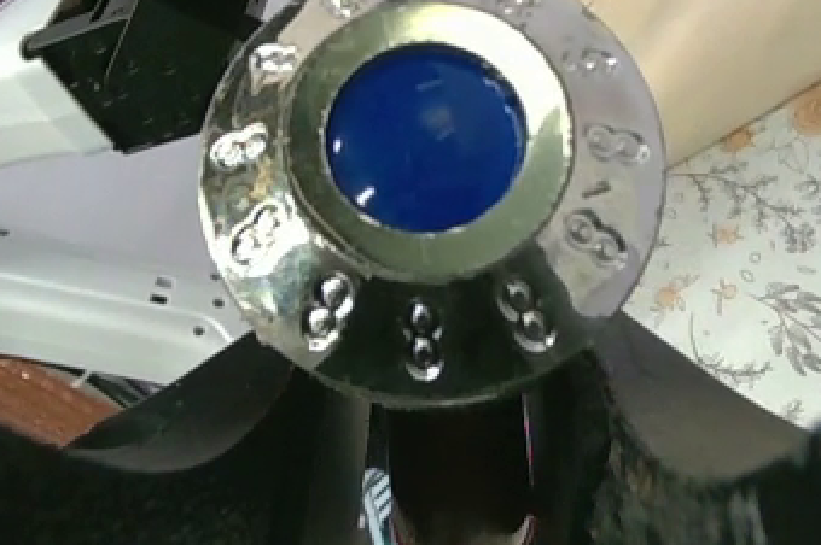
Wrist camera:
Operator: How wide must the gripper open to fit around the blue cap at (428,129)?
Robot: 1.8 cm.
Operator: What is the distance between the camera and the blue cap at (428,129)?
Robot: 8.7 cm.
